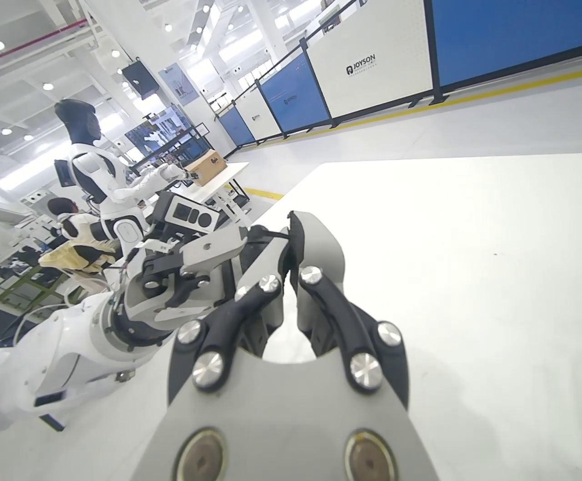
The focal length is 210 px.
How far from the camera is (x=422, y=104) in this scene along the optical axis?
7.234 ft

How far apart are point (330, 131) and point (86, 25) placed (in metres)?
4.176

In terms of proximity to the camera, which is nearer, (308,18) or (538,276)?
(538,276)

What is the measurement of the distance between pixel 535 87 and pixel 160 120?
5063 millimetres

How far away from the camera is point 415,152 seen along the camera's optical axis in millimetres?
1685

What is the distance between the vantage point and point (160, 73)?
11.097ft

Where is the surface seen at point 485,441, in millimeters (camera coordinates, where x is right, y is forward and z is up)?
(153, 168, -179)

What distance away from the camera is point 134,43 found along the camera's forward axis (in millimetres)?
3045

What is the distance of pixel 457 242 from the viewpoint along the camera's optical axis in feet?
0.982

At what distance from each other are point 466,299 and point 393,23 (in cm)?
274.3

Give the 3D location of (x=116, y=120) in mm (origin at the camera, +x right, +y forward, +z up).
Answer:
(-3670, 3966, 2083)

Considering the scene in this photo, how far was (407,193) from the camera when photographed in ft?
1.405

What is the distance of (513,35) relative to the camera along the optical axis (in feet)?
5.139

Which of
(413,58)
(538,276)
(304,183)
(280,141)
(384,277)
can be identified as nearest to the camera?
(538,276)

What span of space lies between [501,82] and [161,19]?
208.45 inches

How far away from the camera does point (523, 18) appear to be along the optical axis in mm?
1476

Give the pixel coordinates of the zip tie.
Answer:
[273, 234]

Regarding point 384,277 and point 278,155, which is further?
point 278,155
